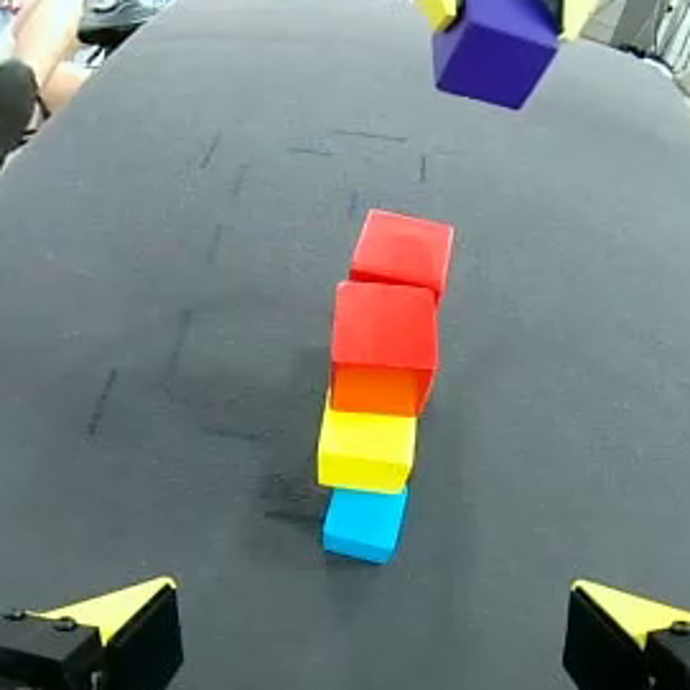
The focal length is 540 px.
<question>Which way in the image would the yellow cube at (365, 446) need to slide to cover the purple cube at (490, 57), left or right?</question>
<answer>right</answer>
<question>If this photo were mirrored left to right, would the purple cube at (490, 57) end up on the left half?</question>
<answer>yes</answer>
